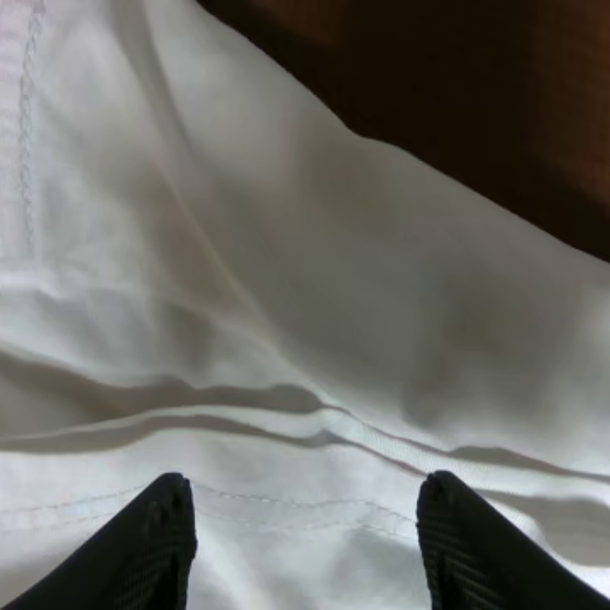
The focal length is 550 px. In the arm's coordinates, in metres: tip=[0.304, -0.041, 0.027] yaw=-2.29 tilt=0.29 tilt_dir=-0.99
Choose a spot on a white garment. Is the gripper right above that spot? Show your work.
White garment: pixel (229, 304)
Going straight down, the gripper lands at: (292, 422)
Offset right in the image ≈ -0.014 m
Offset up in the image ≈ 0.029 m
Image right, in the arm's axes = (cos(yaw), sin(yaw)) = (cos(-2.29), sin(-2.29)) = (-0.659, -0.752)
Image up, in the arm's axes = (-sin(yaw), cos(yaw)) = (0.752, -0.659)
Move = offset right * image right + offset up * image up = -0.014 * (-0.659, -0.752) + 0.029 * (0.752, -0.659) = (0.031, -0.009) m
New position = tip + move = (0.304, -0.041) + (0.031, -0.009) = (0.335, -0.050) m
Length of the move = sqrt(0.031^2 + (-0.009)^2) = 0.032 m
Lined up (within 0.02 m)? 0.032 >= 0.02, so no
